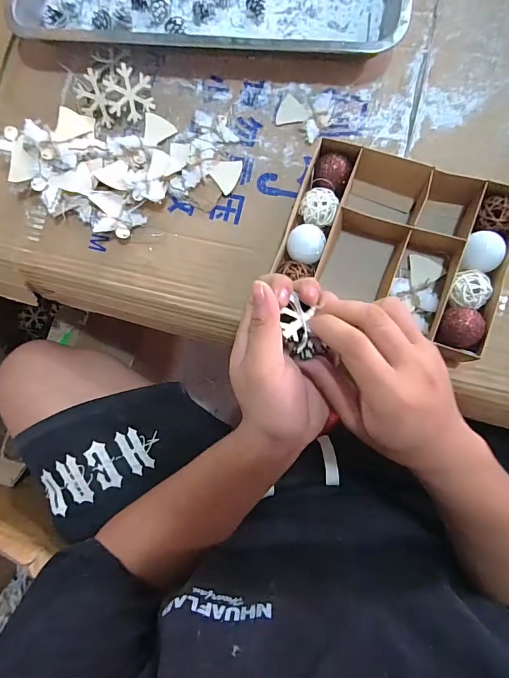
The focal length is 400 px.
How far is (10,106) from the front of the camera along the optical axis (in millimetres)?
497

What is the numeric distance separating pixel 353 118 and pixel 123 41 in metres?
0.291

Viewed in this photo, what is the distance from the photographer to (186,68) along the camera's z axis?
1.529ft

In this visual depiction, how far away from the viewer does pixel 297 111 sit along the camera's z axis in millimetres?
437

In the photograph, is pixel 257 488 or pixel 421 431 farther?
pixel 257 488

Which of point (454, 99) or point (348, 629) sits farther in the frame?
point (454, 99)

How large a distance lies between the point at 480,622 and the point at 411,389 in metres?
0.192

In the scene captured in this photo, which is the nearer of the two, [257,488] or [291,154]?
[257,488]

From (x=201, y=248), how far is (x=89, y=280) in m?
0.136

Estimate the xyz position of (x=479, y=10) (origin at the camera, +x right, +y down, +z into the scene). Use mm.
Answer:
(243, -355, 430)

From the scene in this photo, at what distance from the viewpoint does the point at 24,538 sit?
0.498 metres

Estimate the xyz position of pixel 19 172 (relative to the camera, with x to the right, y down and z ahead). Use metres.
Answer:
(-0.258, -0.182, 0.435)

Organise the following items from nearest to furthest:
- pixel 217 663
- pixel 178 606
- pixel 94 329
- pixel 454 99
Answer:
1. pixel 217 663
2. pixel 178 606
3. pixel 454 99
4. pixel 94 329

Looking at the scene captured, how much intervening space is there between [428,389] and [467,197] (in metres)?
0.240

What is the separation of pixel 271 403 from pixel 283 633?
149 millimetres

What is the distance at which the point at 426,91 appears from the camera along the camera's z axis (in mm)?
427

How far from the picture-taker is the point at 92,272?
45.0 cm

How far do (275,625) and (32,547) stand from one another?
1.223 feet

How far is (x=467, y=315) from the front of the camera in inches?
13.77

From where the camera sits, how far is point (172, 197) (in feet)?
1.464

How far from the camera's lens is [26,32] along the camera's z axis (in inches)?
17.59

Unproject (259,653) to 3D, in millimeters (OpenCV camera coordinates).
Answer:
(3, 189, 239)

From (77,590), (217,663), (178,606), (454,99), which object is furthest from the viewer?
(454,99)
